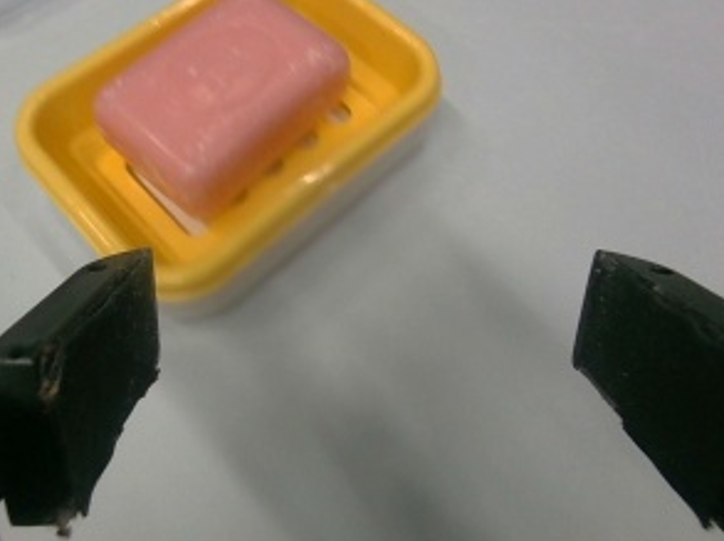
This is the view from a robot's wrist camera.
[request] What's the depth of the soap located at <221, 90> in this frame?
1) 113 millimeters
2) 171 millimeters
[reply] 2)
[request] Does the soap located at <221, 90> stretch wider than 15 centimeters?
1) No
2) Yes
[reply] 1)
